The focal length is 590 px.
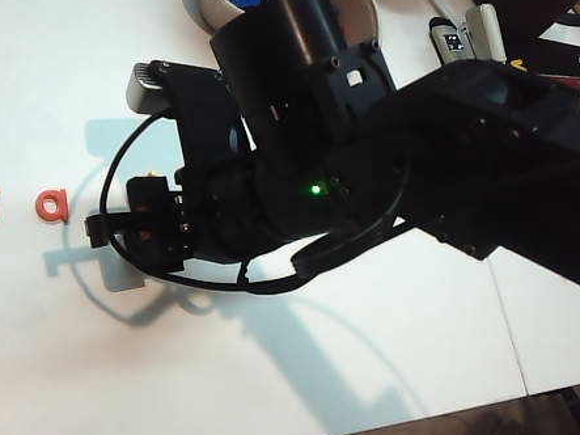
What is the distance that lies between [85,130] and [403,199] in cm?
29.6

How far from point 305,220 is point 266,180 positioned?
2.9 centimetres

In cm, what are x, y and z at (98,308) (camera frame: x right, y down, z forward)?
(-13.3, 6.3, 40.6)

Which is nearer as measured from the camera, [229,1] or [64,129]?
[64,129]

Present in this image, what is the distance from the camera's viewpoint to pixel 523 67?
80.7 centimetres

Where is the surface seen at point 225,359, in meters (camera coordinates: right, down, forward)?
(-0.048, 0.108, 0.442)

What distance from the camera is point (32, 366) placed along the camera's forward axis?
370 millimetres

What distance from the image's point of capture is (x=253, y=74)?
27.5 cm

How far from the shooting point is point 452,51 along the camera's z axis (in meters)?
0.722

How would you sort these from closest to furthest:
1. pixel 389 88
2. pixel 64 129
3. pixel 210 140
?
1. pixel 389 88
2. pixel 210 140
3. pixel 64 129

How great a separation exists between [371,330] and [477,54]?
0.359m

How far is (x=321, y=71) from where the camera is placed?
26.4 centimetres

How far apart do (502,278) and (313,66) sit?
454mm

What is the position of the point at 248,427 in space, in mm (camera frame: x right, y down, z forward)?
(-31, 156, 431)

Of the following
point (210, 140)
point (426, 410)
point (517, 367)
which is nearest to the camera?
point (210, 140)

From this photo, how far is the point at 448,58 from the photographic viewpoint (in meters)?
0.720

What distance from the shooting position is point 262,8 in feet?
0.869

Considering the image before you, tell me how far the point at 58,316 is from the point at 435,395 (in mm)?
336

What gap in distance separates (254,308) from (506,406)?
4.738 ft

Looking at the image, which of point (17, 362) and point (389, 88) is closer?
point (389, 88)

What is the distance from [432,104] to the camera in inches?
9.07

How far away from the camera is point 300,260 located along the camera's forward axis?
287mm
